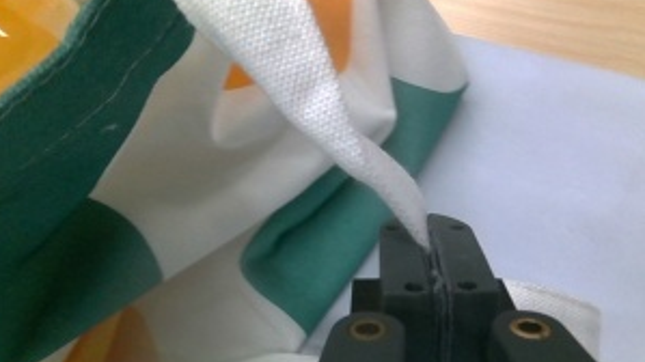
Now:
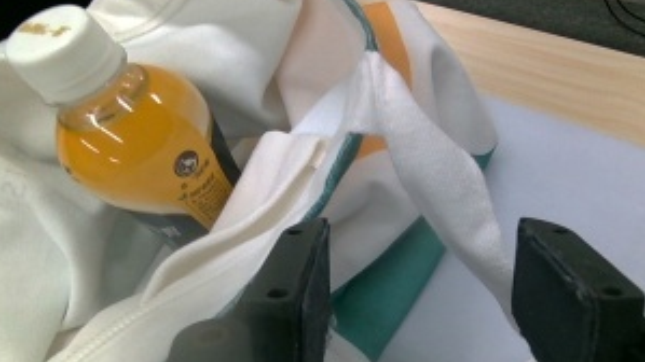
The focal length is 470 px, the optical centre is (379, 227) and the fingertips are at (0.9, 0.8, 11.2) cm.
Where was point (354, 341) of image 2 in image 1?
[281, 304]
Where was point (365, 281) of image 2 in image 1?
[298, 236]
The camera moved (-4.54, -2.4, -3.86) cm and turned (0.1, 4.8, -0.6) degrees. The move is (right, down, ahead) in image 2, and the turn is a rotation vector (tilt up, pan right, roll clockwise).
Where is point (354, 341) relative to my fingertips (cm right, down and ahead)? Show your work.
In image 1: (281, 304)
Lens distortion: small
With the camera's turn undone = (281, 304) rotated by (-0.1, -4.8, 0.6) degrees = (238, 305)
Parallax in x = 238 − 354 = -116 px
Pixels from centre = 238 − 379 = -141 px
Depth = (focal length × move right − pixels from centre × move ahead) / parallax = (470 × (-4.54) − (-141) × (-3.86)) / (-116) = (-2133.8 − 544.26) / (-116) = -2678.06 / (-116) = 23.1 cm
Right of the camera = (x − centre x) × depth / focal length = (354 − 379) × 23.1 / 470 = -1.2 cm
Down from the camera = (y − centre y) × depth / focal length = (341 − 227) × 23.1 / 470 = 5.6 cm
Offset = (right, down, depth) − fingertips = (-1.2, 5.6, 23.1) − (0.9, 0.8, 11.2) = (-2.1, 4.8, 11.9) cm
Between the fingers? no
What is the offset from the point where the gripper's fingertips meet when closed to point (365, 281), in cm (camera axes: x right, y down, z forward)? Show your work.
In image 1: (298, 236)
Lens distortion: small
With the camera's turn undone = (298, 236) rotated by (-0.1, -4.8, 0.6) degrees = (257, 236)
Parallax in x = 257 − 365 = -108 px
Pixels from centre = 257 − 379 = -122 px
Depth = (focal length × move right − pixels from centre × move ahead) / parallax = (470 × (-4.54) − (-122) × (-3.86)) / (-108) = (-2133.8 − 470.92) / (-108) = -2604.72 / (-108) = 24.1 cm
Right of the camera = (x − centre x) × depth / focal length = (365 − 379) × 24.1 / 470 = -0.7 cm
Down from the camera = (y − centre y) × depth / focal length = (281 − 227) × 24.1 / 470 = 2.8 cm
Offset = (right, down, depth) − fingertips = (-0.7, 2.8, 24.1) − (0.9, 0.8, 11.2) = (-1.6, 2.0, 12.9) cm
Between the fingers? no
